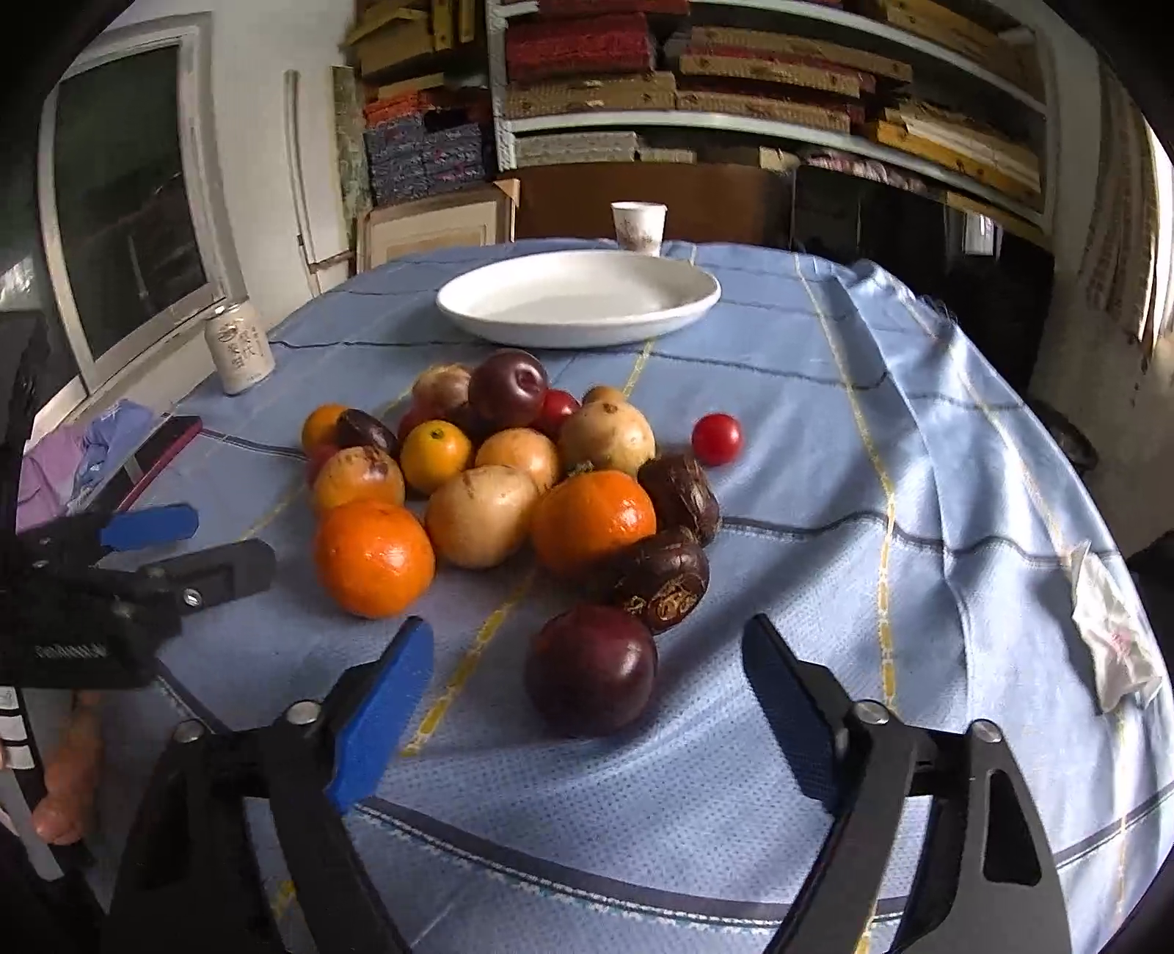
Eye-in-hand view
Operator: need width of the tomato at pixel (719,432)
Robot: about 26 millimetres
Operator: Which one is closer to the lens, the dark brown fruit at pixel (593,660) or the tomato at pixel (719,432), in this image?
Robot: the dark brown fruit
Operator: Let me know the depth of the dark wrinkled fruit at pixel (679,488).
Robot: about 168 millimetres
